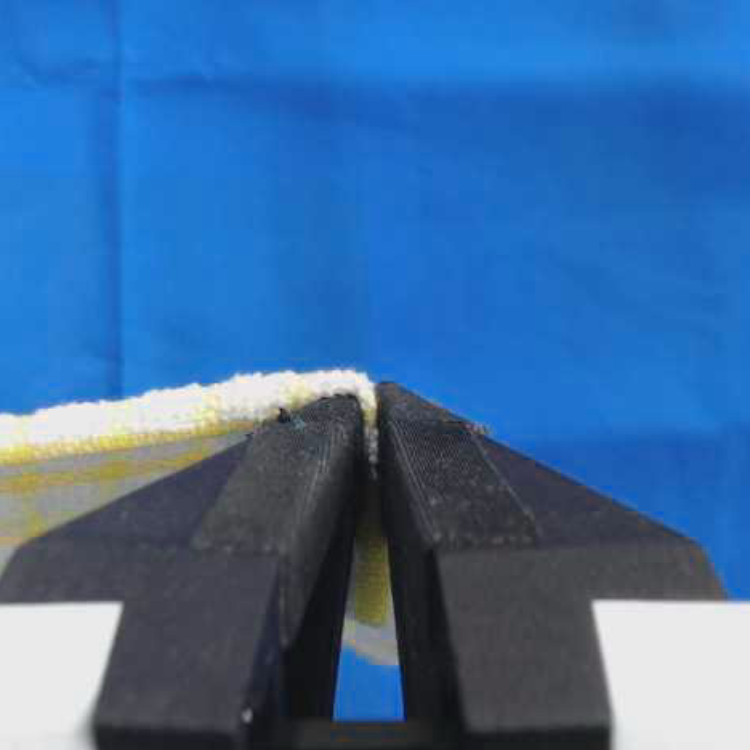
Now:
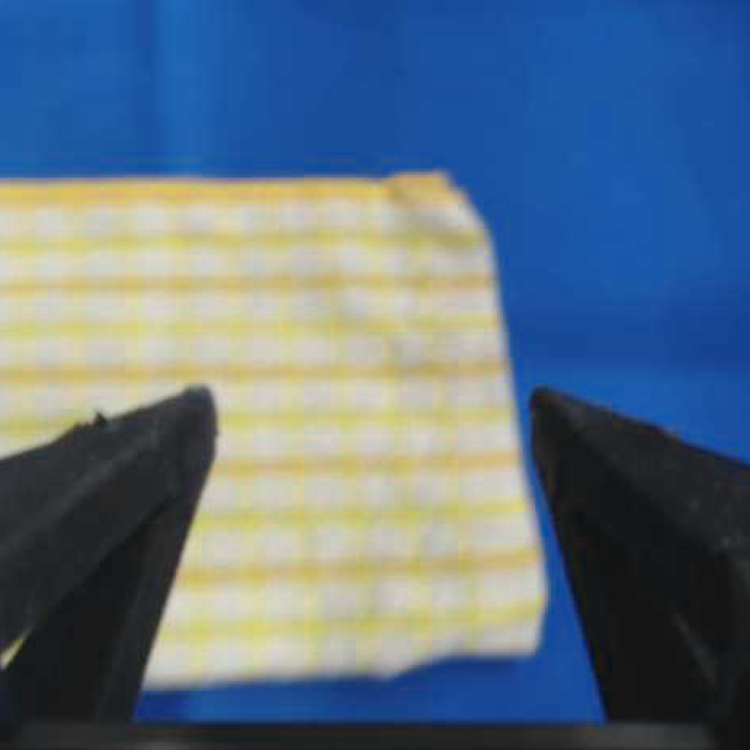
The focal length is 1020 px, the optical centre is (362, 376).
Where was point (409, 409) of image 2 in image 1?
out of view
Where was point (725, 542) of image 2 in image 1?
on the gripper
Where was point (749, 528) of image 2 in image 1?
on the gripper
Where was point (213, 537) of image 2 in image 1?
out of view
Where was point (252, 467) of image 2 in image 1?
out of view
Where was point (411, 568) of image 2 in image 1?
out of view
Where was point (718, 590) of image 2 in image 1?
on the gripper
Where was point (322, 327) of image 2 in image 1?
out of view
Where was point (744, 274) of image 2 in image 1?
out of view
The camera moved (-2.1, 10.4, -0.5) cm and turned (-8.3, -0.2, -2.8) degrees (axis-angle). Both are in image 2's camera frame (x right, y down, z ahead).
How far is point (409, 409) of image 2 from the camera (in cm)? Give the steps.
Match in image 1: out of view, so can't triangulate
Depth by eye ≈ 26.8 cm
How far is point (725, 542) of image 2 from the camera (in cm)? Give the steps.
Match in image 1: it moves with the camera, so can't triangulate
Depth by eye ≈ 8.6 cm
